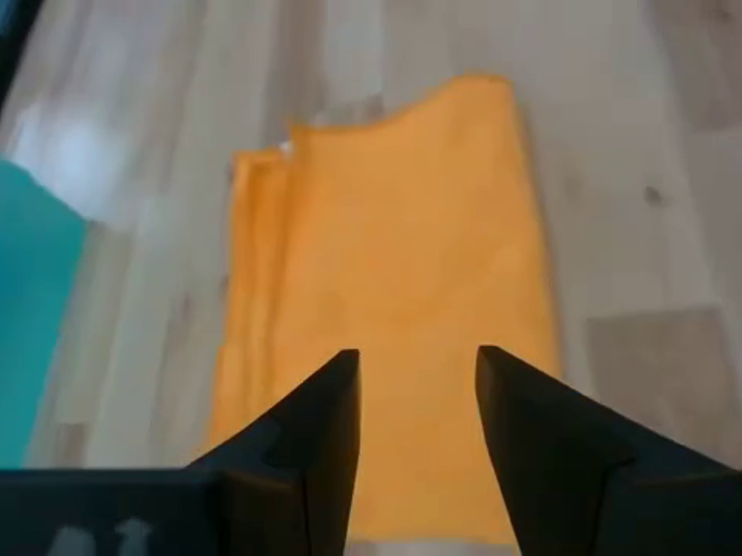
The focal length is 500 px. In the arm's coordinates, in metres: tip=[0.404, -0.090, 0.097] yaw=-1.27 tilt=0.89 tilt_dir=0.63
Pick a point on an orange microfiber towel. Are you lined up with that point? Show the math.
Orange microfiber towel: at (390, 252)
Spot straight below the gripper: (495, 443)
Error right in the image ≈ -0.039 m
Error up in the image ≈ 0.092 m
Image right, in the arm's axes = (cos(yaw), sin(yaw)) = (cos(-1.27), sin(-1.27)) = (0.296, -0.955)
Image up, in the arm's axes = (-sin(yaw), cos(yaw)) = (0.955, 0.296)
Move = error right * image right + error up * image up = -0.039 * (0.296, -0.955) + 0.092 * (0.955, 0.296) = (0.076, 0.064) m
Goal = tip + move = (0.404, -0.090) + (0.076, 0.064) = (0.480, -0.026) m
Distance to move = sqrt(0.076^2 + 0.064^2) = 0.099 m
Lined up (within 0.02 m)? 0.099 >= 0.02, so no
